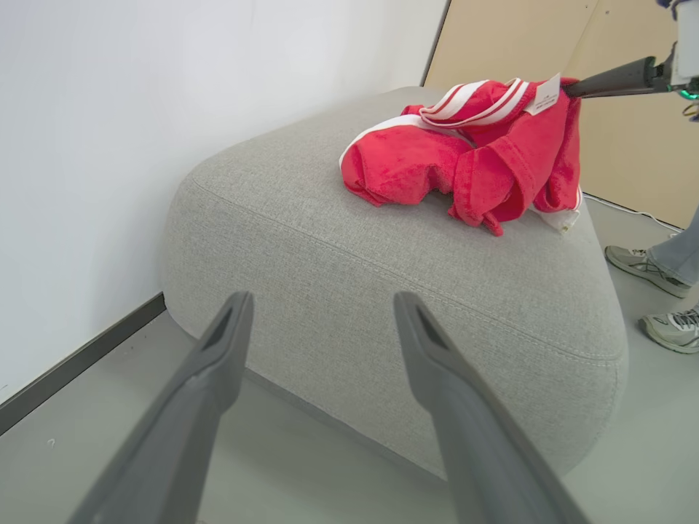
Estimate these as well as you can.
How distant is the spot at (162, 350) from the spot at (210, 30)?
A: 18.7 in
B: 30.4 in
A
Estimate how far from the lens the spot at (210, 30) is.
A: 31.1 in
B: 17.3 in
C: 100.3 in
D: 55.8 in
B
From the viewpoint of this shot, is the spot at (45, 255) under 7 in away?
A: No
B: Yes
A
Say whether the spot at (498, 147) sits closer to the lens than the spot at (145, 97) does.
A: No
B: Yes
B
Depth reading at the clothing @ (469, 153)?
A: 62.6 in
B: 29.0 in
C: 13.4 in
C
